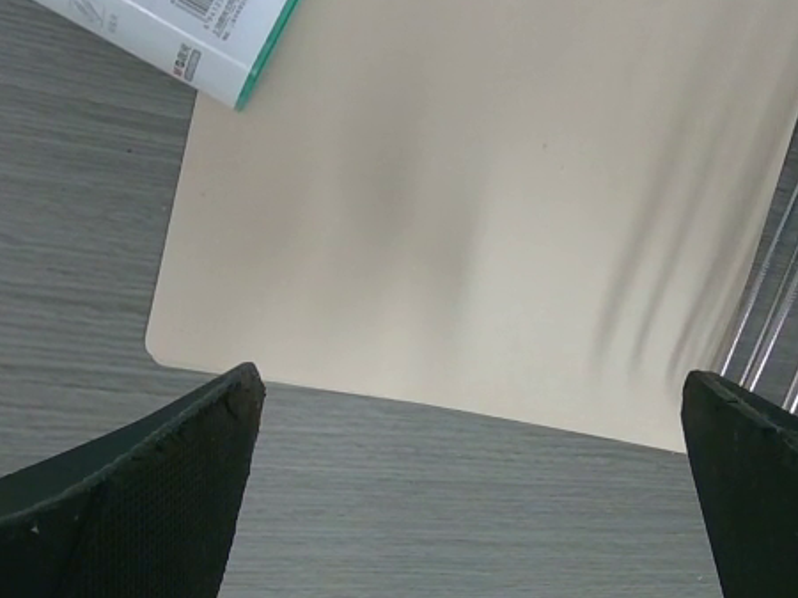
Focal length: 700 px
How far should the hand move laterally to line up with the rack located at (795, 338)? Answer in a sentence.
Compared with the fingertips, the rack located at (795, 338) sits off to the side by 154 millimeters right.

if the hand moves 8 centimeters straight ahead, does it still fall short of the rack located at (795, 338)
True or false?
true

